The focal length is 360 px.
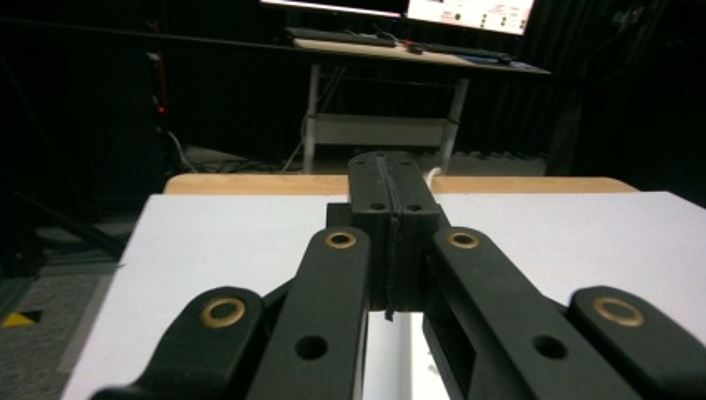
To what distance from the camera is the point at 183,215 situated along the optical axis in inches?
15.21

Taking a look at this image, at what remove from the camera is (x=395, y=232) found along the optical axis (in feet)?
0.277

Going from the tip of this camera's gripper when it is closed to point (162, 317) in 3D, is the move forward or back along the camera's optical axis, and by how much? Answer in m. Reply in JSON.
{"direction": "forward", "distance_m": 0.154}

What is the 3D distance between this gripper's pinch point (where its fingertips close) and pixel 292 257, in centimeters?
25.1

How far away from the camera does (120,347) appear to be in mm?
241

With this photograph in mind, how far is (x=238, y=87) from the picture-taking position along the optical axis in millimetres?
1838

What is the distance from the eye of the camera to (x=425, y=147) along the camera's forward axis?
210.7 cm

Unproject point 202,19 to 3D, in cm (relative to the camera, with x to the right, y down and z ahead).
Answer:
(-70.5, -84.6, 167.8)

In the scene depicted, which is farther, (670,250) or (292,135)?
(292,135)

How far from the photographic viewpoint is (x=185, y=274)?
1.014 ft

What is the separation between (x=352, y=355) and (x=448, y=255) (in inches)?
1.23

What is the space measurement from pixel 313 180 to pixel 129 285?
0.965 ft

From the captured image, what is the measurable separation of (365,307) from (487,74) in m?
1.410

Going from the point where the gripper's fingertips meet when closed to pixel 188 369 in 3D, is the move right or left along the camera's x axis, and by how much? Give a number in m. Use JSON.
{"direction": "left", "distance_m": 0.032}

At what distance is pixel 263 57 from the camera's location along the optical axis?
108.9cm

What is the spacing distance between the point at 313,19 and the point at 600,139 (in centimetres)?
134.4

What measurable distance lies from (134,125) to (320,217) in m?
1.191

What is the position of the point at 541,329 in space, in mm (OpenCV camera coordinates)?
(28, 19, 54)

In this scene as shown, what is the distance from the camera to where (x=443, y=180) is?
588mm

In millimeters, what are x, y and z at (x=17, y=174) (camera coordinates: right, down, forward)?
(-1067, -83, 1141)

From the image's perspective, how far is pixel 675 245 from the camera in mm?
464

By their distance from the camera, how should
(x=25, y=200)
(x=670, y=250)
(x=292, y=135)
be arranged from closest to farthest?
1. (x=670, y=250)
2. (x=25, y=200)
3. (x=292, y=135)

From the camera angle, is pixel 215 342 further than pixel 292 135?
No

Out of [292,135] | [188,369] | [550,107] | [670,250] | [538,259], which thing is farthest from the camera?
[550,107]

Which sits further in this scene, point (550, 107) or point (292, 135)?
point (550, 107)

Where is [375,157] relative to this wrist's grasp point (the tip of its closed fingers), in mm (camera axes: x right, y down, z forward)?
(-2, -16, 11)
